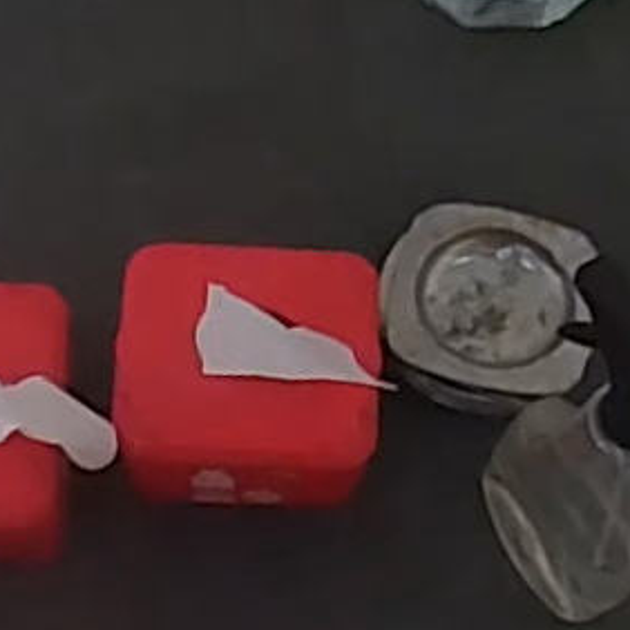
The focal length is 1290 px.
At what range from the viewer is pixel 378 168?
0.75 m

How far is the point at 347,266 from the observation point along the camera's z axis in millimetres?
643

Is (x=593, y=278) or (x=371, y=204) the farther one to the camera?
(x=371, y=204)

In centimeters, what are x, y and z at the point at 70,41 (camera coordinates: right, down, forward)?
(-15.4, -17.1, 81.1)

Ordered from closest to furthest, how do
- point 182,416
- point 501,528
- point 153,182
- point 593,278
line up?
1. point 593,278
2. point 182,416
3. point 501,528
4. point 153,182

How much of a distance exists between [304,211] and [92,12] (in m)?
0.20

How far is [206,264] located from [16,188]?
0.18 m

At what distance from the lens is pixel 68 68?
799 millimetres

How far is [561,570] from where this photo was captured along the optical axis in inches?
25.27

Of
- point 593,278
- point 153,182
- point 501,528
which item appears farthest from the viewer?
point 153,182

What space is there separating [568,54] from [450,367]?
0.24 m

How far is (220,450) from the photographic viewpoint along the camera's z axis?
0.61 meters

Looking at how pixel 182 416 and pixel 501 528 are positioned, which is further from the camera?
pixel 501 528

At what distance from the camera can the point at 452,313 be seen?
71.6 centimetres

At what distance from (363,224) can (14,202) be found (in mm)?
202

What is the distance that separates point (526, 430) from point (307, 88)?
26.8 centimetres

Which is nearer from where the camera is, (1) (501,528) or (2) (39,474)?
(2) (39,474)

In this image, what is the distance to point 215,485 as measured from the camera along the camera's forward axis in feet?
2.12

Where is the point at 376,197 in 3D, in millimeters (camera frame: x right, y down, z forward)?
(35, -67, 743)

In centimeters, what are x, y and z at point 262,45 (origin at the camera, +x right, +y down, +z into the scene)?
(-3.3, -16.6, 80.4)

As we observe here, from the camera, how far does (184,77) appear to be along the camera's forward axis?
79.7 cm

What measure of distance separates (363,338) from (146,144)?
0.741ft

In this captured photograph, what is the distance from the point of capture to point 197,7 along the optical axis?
0.82 metres
